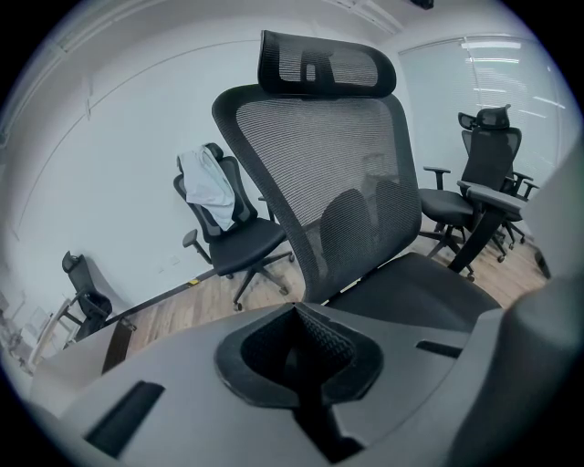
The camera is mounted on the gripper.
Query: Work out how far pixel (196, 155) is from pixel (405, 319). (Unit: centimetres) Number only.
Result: 138.0
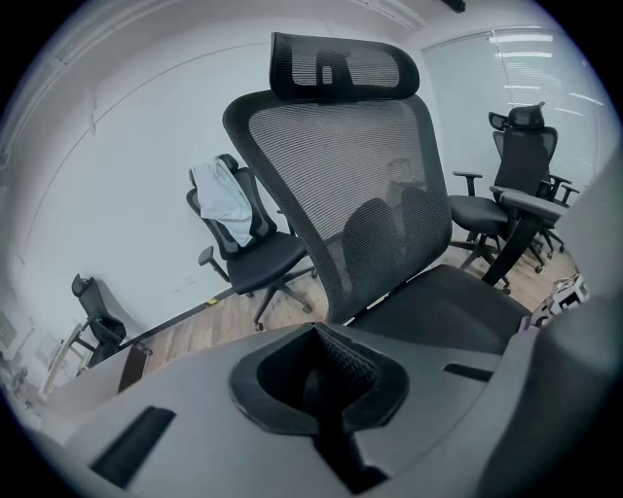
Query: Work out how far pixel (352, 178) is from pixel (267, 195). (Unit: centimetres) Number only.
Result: 96.2
